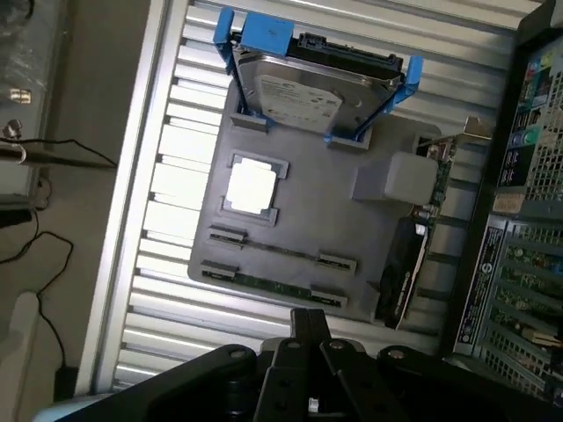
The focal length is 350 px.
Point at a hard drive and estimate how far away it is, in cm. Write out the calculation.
Pixel: (305, 83)
Endpoints: (223, 58), (394, 104)
Span in the image = √((394 - 223)² + (104 - 58)²) = 177 px
Actual span ≈ 11.1 cm
Depth = focal length × actual span / span in the image = 350 × 11.1 / 177 = 21.9 cm
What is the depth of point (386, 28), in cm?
34.8
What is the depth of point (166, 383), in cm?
8.6
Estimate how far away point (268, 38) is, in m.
0.188
